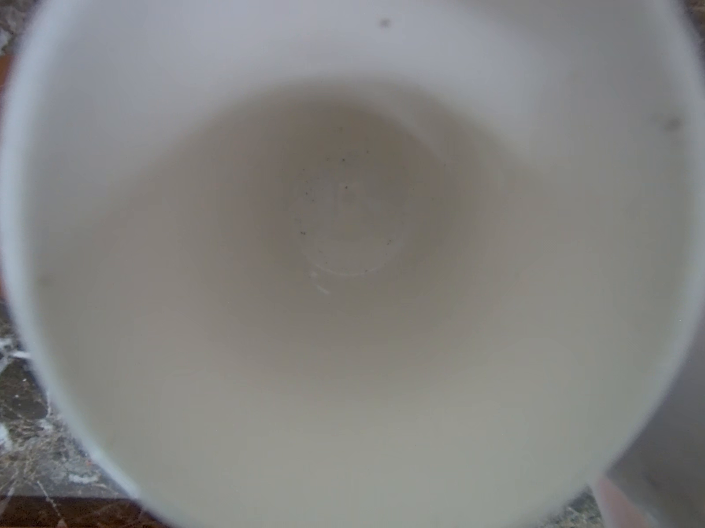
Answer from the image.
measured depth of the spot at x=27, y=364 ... 0.15 meters.
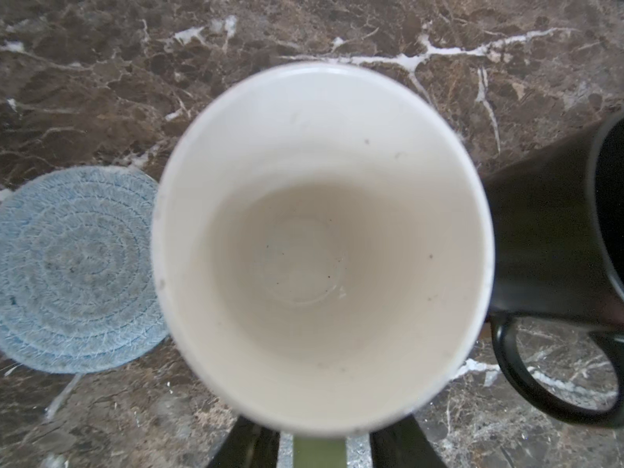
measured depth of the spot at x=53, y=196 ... 0.15 meters.
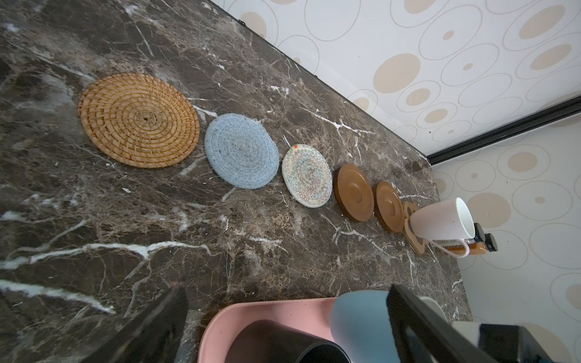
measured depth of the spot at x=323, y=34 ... 0.42 meters.
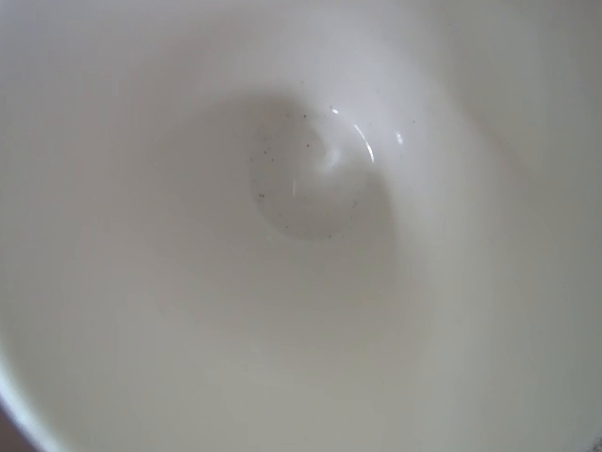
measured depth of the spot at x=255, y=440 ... 0.05 meters.
